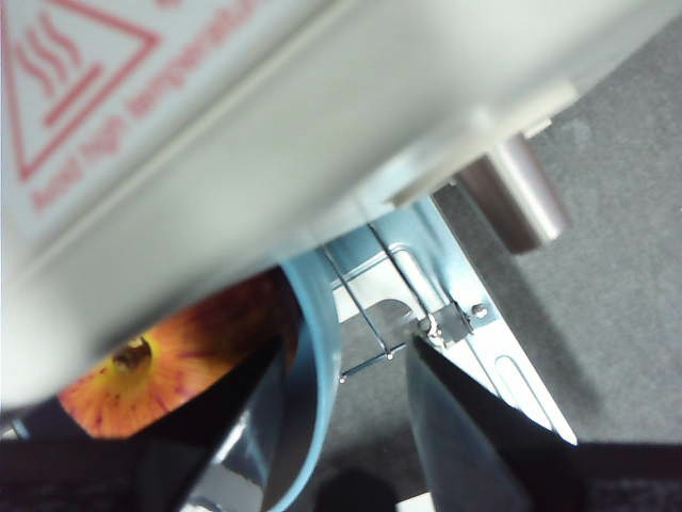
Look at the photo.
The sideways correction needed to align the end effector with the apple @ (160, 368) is 4.9 centimetres to the left.
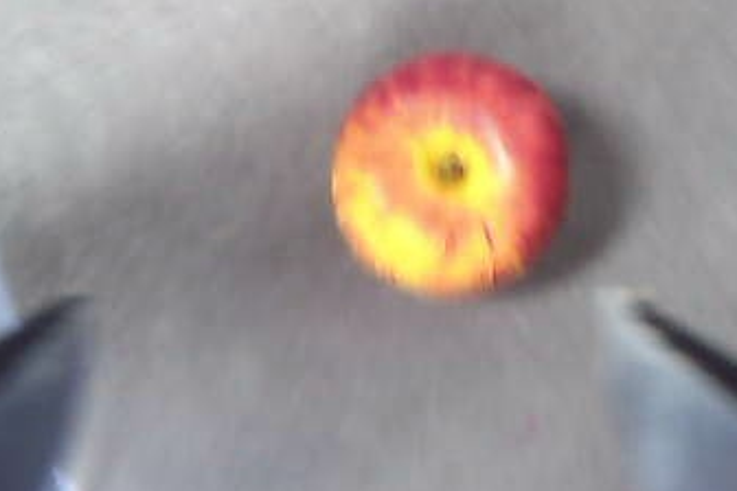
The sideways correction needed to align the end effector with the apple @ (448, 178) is 2.7 centimetres to the right.
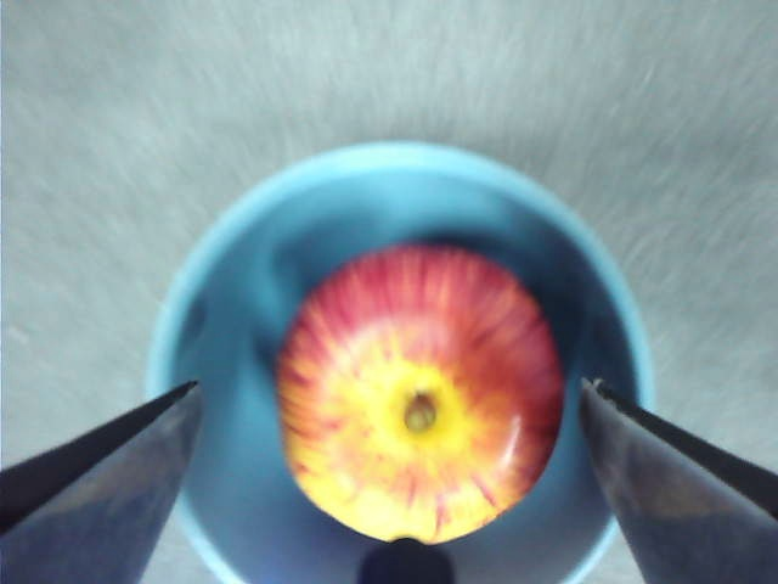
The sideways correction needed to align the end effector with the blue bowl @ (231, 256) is 4.3 centimetres to the left.
